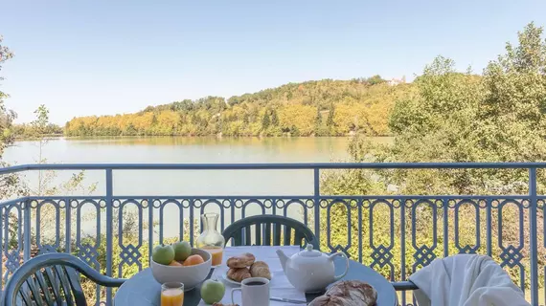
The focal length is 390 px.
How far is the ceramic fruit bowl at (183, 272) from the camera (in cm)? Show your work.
Edge pixels: (153, 276), (211, 259)
True size ≈ 19.4 cm
Size in pixels = sqrt((211 - 153)^2 + (276 - 259)^2) = 60 px
Depth = focal length * true size / size in pixels = 390 * 19.4 / 60 = 126.1 cm
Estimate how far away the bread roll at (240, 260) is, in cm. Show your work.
Edge pixels: (226, 264), (255, 258)
True size ≈ 10.2 cm
Size in pixels = sqrt((255 - 226)^2 + (264 - 258)^2) = 30 px
Depth = focal length * true size / size in pixels = 390 * 10.2 / 30 = 132.6 cm
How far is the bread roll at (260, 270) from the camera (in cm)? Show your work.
Edge pixels: (249, 271), (270, 271)
True size ≈ 6.9 cm
Size in pixels = 270 - 249 = 21 px
Depth = focal length * true size / size in pixels = 390 * 6.9 / 21 = 128.1 cm
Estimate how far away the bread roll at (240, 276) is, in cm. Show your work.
Edge pixels: (226, 275), (251, 275)
True size ≈ 8.3 cm
Size in pixels = 251 - 226 = 25 px
Depth = focal length * true size / size in pixels = 390 * 8.3 / 25 = 129.5 cm
